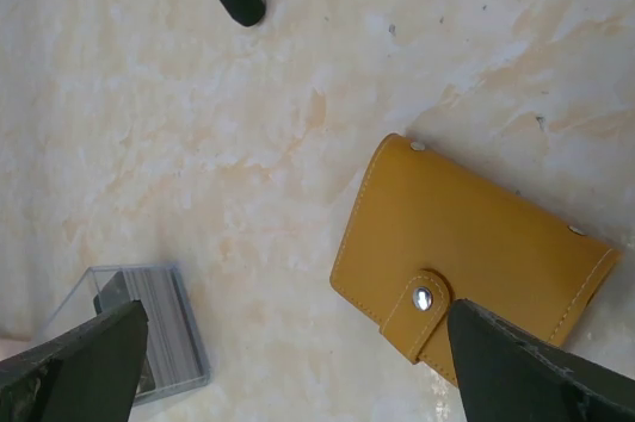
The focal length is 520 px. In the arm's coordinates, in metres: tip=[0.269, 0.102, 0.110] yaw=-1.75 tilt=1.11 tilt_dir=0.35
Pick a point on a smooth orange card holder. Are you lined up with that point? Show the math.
Smooth orange card holder: at (473, 259)
Going straight down, the gripper lands at: (441, 292)
Gap right in the image: about 0.013 m
Gap up in the image: about 0.013 m
Image right, in the arm's axes = (cos(yaw), sin(yaw)) = (cos(-1.75), sin(-1.75)) = (-0.178, -0.984)
Image up, in the arm's axes = (-sin(yaw), cos(yaw)) = (0.984, -0.178)
Move = gap right * image right + gap up * image up = 0.013 * (-0.178, -0.984) + 0.013 * (0.984, -0.178) = (0.010, -0.015) m
New position = tip + move = (0.269, 0.102) + (0.010, -0.015) = (0.279, 0.087) m
Length of the move = sqrt(0.010^2 + (-0.015)^2) = 0.018 m
Lined up (within 0.02 m)? 0.018 < 0.02, so yes
